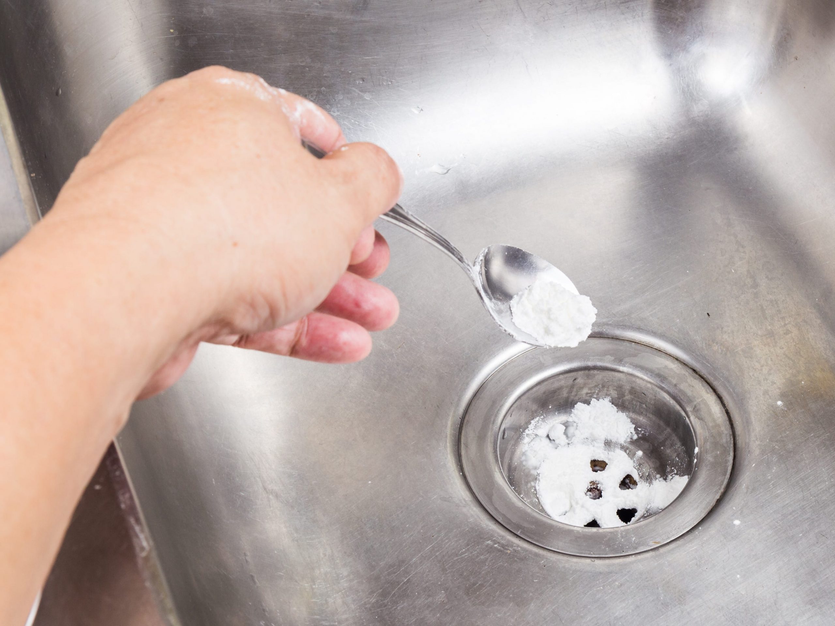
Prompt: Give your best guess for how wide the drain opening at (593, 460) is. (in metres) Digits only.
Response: 0.108

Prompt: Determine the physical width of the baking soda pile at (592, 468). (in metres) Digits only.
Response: 0.063

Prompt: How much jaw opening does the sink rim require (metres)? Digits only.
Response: 0.105

